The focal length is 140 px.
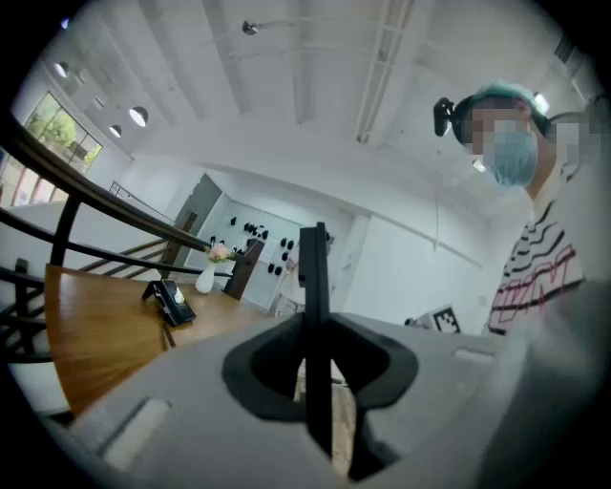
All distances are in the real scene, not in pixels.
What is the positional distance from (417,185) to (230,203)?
548.3cm

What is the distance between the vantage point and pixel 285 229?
4.558 m

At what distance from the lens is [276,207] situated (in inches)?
179.53

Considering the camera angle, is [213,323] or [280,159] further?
[280,159]

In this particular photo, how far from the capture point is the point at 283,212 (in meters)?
4.560

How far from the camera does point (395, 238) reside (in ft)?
7.047

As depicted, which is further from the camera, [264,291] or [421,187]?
[264,291]

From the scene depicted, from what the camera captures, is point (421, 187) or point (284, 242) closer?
point (421, 187)

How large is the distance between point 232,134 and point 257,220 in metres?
2.628

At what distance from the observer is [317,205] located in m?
4.537

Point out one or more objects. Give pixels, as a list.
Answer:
- handset (174, 304)

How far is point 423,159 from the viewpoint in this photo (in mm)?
2397

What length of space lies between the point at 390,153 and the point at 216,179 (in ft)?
15.473

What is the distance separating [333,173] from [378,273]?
183.7 centimetres

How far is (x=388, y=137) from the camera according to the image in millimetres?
2340

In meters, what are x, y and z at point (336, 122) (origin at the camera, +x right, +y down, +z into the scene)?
(0.538, -2.607, 2.569)

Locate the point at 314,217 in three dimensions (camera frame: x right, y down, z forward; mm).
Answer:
(95, -824, 4577)

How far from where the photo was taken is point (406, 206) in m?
2.243
